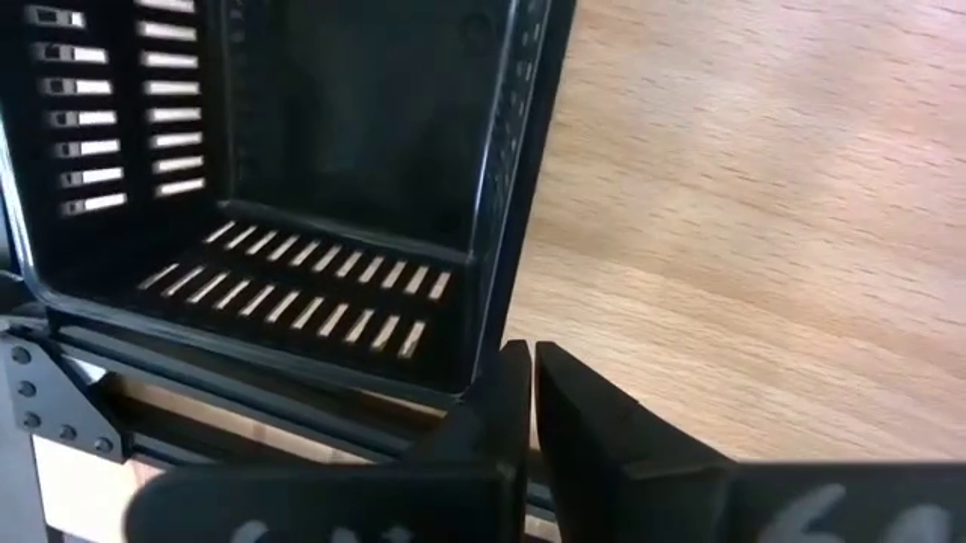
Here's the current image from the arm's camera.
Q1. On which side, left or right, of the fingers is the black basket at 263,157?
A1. left

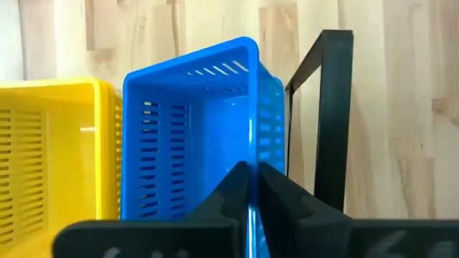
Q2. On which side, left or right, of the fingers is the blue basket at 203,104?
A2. left

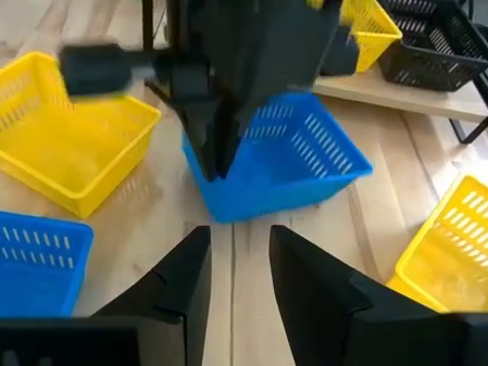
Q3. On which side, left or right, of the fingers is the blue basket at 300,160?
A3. right

